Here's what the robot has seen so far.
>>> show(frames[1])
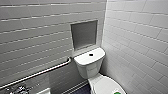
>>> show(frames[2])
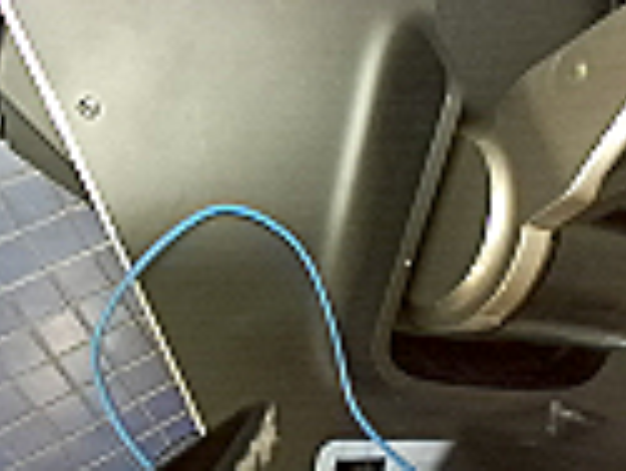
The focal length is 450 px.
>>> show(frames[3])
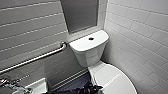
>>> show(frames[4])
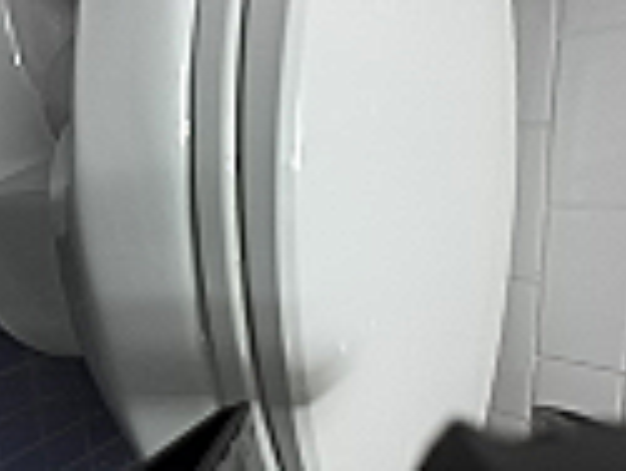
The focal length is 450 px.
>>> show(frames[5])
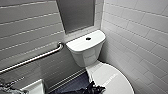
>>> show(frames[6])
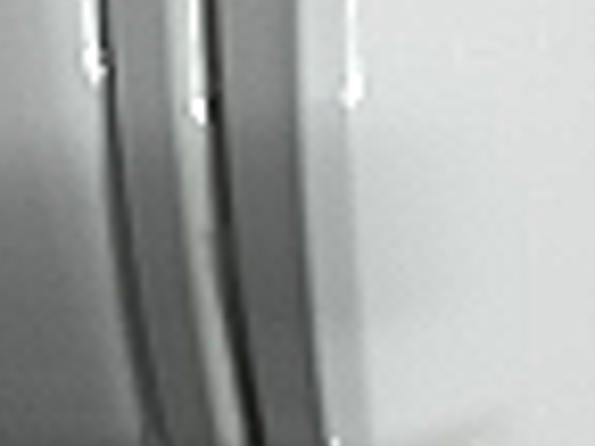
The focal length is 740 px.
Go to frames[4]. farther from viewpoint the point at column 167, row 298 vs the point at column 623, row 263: The point at column 623, row 263.
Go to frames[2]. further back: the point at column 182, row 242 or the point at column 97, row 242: The point at column 97, row 242.
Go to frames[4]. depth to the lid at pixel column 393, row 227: 0.226 metres.
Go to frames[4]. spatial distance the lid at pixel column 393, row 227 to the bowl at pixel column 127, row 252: 0.124 metres.
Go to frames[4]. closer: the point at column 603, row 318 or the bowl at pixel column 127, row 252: The bowl at pixel column 127, row 252.
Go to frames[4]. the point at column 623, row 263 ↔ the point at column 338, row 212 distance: 0.359 metres.
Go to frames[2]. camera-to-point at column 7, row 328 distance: 0.520 metres.
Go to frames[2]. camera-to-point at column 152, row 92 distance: 0.227 metres.
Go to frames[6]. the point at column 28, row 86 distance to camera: 0.123 metres.
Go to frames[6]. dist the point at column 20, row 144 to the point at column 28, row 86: 0.009 metres.
